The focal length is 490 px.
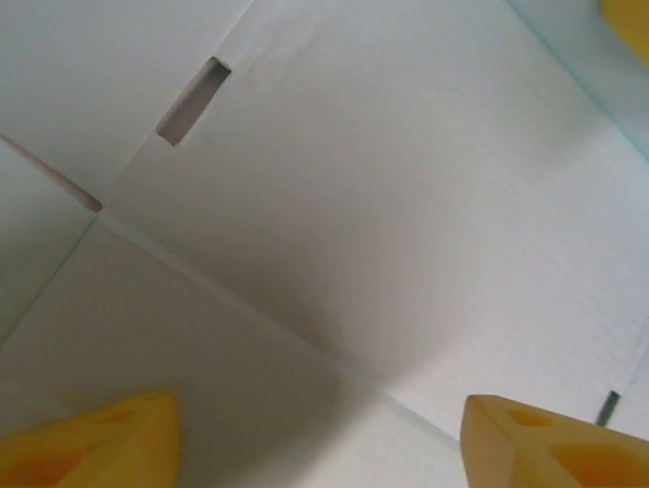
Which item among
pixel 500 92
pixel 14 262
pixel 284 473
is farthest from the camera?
pixel 500 92

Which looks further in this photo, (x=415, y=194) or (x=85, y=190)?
(x=415, y=194)

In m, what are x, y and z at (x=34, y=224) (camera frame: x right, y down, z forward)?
(-0.056, -0.004, 0.092)

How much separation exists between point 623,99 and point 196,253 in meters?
0.13

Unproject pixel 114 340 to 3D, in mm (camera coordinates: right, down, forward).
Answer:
(-42, 19, 98)

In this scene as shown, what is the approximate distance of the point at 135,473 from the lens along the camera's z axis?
74 mm

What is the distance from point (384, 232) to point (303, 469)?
0.193ft

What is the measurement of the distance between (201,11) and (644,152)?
138 mm

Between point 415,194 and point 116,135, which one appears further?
point 415,194

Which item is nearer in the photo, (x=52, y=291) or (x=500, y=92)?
(x=52, y=291)

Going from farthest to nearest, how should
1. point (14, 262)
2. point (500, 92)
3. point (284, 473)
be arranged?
point (500, 92) → point (284, 473) → point (14, 262)

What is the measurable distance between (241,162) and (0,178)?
0.154 ft

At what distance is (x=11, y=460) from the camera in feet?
0.22

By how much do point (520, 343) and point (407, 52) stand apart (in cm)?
8.5

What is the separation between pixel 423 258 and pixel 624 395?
8.5 centimetres

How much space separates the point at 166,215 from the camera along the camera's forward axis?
102mm

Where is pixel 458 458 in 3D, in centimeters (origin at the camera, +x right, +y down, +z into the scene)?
(3.5, 5.6, 12.9)

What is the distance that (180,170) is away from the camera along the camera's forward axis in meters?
0.10

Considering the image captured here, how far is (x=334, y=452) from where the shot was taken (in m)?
0.12

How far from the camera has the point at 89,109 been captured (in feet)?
0.32

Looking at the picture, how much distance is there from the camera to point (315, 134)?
0.379 feet

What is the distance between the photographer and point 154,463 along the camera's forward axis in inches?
3.24

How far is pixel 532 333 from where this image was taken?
140mm
